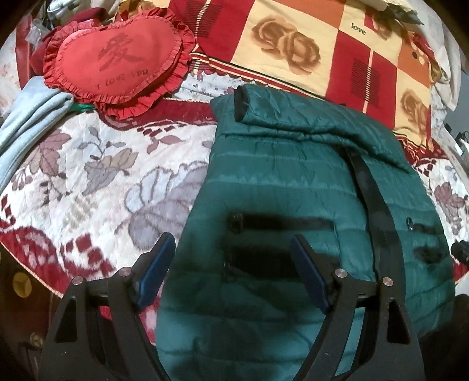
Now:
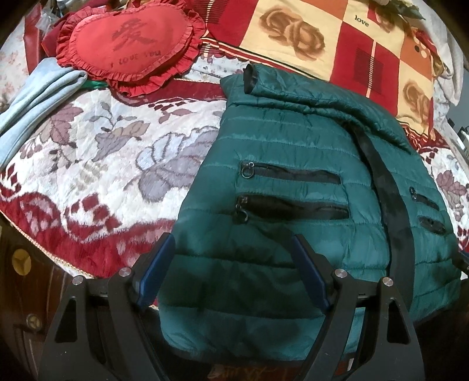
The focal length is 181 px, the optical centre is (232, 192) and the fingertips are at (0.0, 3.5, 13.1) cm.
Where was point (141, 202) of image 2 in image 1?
[132, 249]
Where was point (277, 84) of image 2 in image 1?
[270, 110]
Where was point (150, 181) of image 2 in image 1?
[140, 227]
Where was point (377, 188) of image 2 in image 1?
[371, 231]
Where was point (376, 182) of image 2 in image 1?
[371, 221]
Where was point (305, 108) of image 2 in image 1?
[299, 136]
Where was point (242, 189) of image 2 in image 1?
[230, 245]
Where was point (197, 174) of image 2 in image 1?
[186, 222]
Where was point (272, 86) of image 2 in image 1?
[264, 113]
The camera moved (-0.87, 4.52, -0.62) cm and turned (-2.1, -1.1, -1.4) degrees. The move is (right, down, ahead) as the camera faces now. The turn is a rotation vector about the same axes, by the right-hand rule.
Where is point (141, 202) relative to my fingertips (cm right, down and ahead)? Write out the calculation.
In image 1: (132, 249)
Lens distortion: too large to triangulate
Estimated depth ~ 19.2 cm
Right of the camera ~ -10.5 cm
Down from the camera ~ 1.2 cm
From the fingertips = (right, down, depth) - fingertips = (-10.5, 1.2, 19.2) - (0.0, 3.5, 13.1) = (-10.5, -2.3, 6.1) cm
Between the fingers? no
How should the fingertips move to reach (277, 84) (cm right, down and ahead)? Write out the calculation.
In image 1: (270, 110)
Lens distortion: too large to triangulate
Estimated depth ~ 25.8 cm
Right of the camera ~ 7.6 cm
Down from the camera ~ -18.0 cm
From the fingertips = (right, down, depth) - fingertips = (7.6, -18.0, 25.8) - (0.0, 3.5, 13.1) = (7.6, -21.5, 12.7) cm
Between the fingers? no
